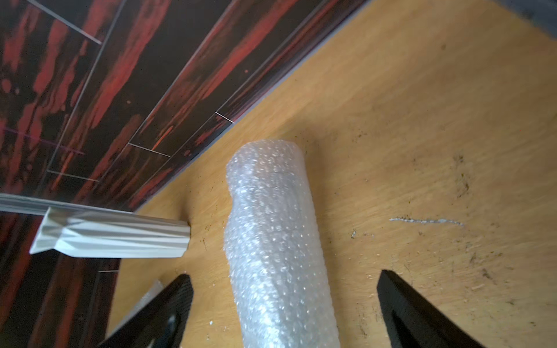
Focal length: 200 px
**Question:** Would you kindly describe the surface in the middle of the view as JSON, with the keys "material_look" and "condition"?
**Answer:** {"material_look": "light brown wood", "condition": "scratched and marked"}

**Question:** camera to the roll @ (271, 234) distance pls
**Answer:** 20.6 cm.

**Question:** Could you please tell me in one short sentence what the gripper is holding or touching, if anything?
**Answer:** The gripper doesn't appear to be holding anything.

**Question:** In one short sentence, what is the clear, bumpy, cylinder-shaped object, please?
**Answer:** It is a roll of bubble wrap.

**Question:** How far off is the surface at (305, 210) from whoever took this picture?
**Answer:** 22.9 cm.

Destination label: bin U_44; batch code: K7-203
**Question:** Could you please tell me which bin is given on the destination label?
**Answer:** Bin U_44

